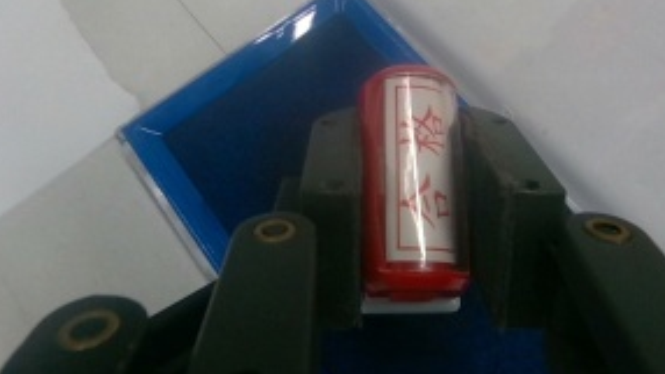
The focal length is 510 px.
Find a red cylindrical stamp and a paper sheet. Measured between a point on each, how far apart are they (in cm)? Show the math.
Red cylindrical stamp: at (408, 101), depth ≈ 9.4 cm
Paper sheet: at (1, 103), depth ≈ 16.6 cm
Gap across the image ≈ 12.8 cm
Depth gap = 16.6 - 9.4 = 7.2 cm
Total distance = sqrt(gap across the image^2 + depth gap^2) = sqrt(12.8^2 + 7.2^2) = 14.7 cm
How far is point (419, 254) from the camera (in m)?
0.083
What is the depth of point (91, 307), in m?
0.060
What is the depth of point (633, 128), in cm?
16.0
